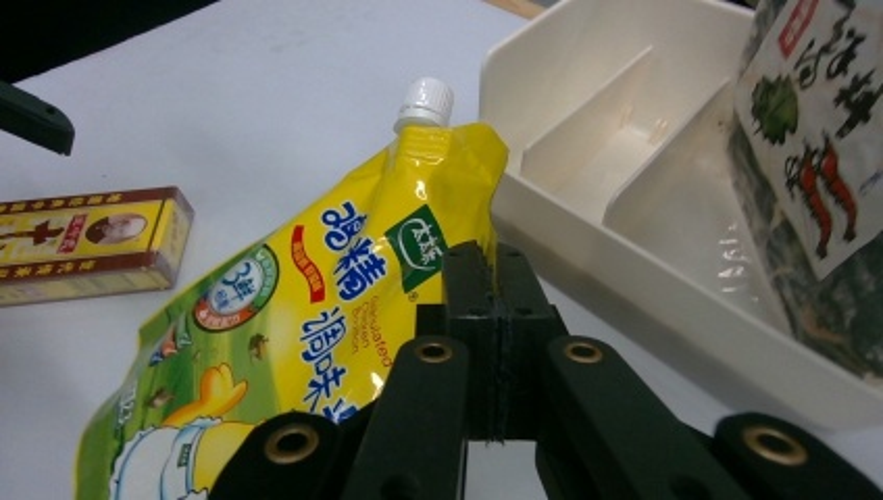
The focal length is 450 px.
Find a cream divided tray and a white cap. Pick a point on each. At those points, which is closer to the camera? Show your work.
Cream divided tray: pixel (638, 51), depth ≈ 27.6 cm
White cap: pixel (427, 105), depth ≈ 18.0 cm
Comparison: 18.0 < 27.6
Closer to the camera: white cap
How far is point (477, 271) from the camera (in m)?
0.101
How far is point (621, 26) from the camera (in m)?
0.273
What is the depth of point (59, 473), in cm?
19.7
